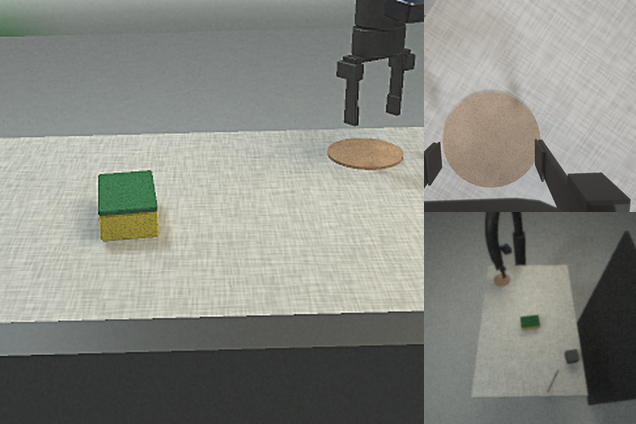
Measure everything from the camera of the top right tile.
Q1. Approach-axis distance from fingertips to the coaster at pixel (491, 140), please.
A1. 4.6 centimetres

